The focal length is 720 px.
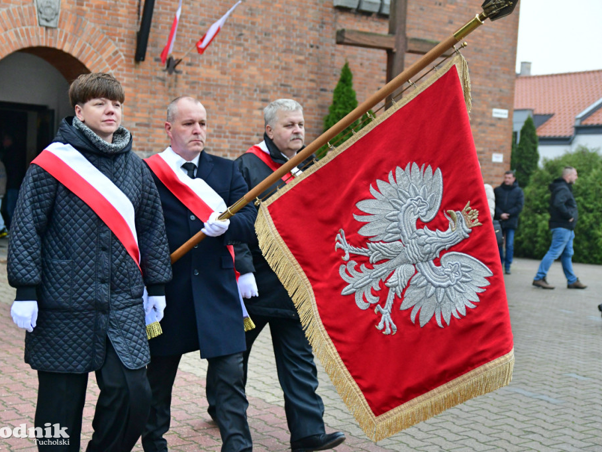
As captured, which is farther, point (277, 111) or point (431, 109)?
point (277, 111)

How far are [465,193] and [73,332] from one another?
1853 millimetres

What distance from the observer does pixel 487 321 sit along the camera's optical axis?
325cm

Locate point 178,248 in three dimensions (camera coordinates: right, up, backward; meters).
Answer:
(-0.63, -0.12, -3.67)

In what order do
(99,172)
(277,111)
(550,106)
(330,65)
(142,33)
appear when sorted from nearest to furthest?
(99,172) < (277,111) < (142,33) < (330,65) < (550,106)

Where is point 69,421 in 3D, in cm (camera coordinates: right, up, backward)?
(-102, -86, -315)

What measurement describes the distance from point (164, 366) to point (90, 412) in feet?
4.29

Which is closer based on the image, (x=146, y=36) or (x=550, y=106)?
(x=146, y=36)

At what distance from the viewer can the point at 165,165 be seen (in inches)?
149

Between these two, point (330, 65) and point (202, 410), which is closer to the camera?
point (202, 410)

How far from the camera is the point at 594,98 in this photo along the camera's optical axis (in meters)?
38.6

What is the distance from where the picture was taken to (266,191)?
13.9ft

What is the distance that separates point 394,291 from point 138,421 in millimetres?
1324

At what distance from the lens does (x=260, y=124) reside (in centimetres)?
1334

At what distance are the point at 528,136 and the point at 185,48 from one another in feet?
63.8

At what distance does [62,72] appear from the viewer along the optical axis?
1276 centimetres

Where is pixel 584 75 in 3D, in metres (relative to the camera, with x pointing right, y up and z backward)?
(16.48, 8.76, -42.12)

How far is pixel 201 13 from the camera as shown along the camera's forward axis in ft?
40.8

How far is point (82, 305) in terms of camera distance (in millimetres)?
3063

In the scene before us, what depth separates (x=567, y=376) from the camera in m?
6.59

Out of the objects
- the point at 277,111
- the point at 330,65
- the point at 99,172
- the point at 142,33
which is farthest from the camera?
the point at 330,65

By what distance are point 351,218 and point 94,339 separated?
1.35m

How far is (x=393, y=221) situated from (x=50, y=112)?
42.1 feet
